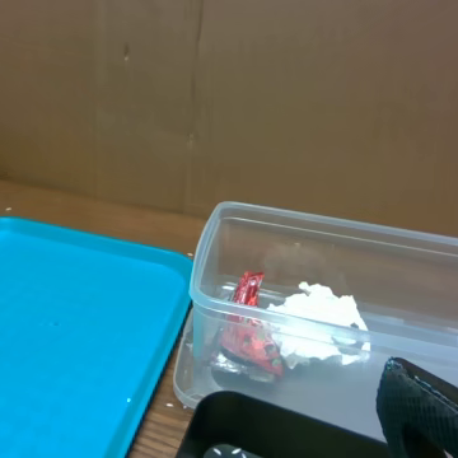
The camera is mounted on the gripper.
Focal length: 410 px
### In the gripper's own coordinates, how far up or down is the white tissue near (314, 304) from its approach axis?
down by 0.152 m

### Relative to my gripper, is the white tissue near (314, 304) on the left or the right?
right

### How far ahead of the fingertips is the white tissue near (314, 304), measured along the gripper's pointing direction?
0.246 m

